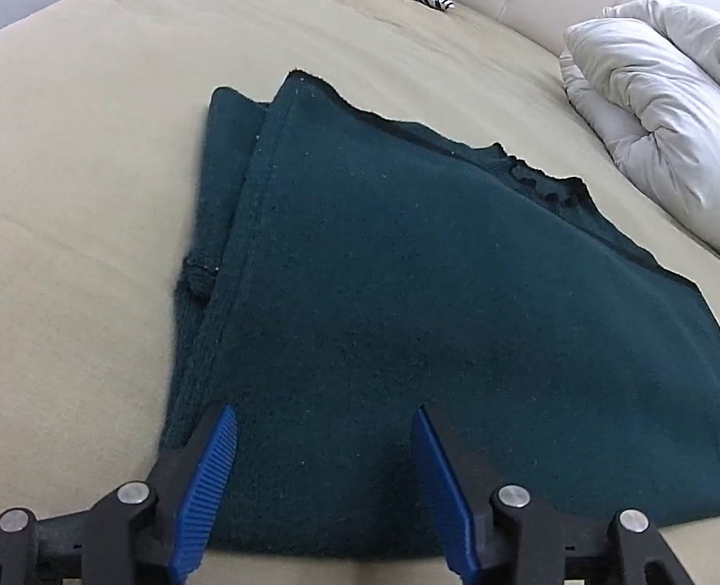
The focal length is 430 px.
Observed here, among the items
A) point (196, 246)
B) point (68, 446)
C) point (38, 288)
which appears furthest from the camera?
point (196, 246)

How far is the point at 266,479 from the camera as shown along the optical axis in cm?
10.7

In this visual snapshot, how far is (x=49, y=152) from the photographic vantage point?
0.491ft

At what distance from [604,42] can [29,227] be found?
882 mm

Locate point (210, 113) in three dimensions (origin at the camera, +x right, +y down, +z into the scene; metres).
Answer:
(-0.076, -0.094, 0.198)

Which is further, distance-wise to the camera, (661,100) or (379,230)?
(661,100)

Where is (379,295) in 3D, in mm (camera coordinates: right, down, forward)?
(7, 1, 156)

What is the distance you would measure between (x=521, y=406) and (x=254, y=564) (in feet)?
0.370

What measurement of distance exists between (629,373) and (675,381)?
0.061m

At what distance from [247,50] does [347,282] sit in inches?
10.01

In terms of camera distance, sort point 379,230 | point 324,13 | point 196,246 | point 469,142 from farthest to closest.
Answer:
point 324,13 → point 469,142 → point 379,230 → point 196,246

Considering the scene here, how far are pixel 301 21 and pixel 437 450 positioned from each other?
47.8 centimetres

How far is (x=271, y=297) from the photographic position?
0.449 feet

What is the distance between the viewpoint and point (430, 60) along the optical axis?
1.613ft

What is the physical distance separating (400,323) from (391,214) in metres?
0.055

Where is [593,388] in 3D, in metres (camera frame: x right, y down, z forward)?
(0.112, 0.045, 0.177)

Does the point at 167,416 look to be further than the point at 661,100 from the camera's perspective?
No

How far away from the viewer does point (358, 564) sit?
104 mm

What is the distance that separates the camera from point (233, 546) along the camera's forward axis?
94mm

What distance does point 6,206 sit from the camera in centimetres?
12.4

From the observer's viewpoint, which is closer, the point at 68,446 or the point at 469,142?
the point at 68,446

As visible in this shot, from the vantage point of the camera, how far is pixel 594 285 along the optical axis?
22.9 cm

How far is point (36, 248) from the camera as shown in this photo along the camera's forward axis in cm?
12.0
